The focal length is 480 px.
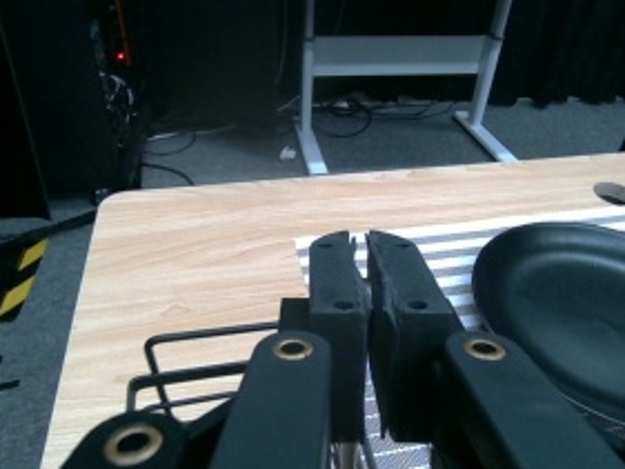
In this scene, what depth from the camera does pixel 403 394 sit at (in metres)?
0.080

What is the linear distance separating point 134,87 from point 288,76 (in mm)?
587

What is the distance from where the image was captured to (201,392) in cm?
31.9

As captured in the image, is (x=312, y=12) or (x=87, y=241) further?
(x=312, y=12)

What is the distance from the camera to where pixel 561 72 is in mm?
2224

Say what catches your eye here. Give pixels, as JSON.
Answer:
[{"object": "basket", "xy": [199, 363]}]

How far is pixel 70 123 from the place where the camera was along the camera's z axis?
4.282 ft

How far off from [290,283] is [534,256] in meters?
0.214

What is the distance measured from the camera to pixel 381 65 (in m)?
1.861

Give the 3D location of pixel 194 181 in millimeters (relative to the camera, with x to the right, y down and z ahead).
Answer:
(-404, -182, 1661)

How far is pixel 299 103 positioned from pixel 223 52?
16.89 inches

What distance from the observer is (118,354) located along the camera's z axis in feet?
1.115

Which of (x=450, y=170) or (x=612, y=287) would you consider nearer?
(x=612, y=287)

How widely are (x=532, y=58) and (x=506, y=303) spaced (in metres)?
2.191

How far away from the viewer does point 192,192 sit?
503 millimetres

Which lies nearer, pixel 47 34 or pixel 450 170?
pixel 450 170

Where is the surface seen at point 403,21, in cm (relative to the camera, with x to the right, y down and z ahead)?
(36.1, -84.6, 192.9)

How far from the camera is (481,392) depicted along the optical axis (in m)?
0.062
